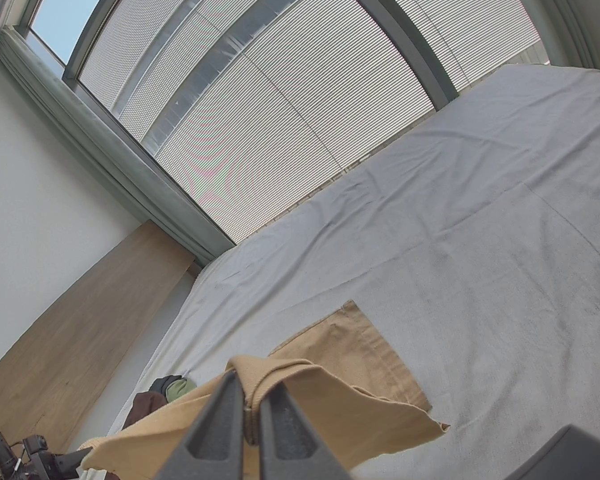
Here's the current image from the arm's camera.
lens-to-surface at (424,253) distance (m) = 0.41
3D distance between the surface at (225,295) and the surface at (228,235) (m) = 0.62
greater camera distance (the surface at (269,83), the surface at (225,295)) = surface at (269,83)
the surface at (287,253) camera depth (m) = 0.78
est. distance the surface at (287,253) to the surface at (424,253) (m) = 0.46
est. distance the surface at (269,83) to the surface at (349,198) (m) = 0.69
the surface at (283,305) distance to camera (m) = 0.56
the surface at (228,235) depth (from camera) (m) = 1.38
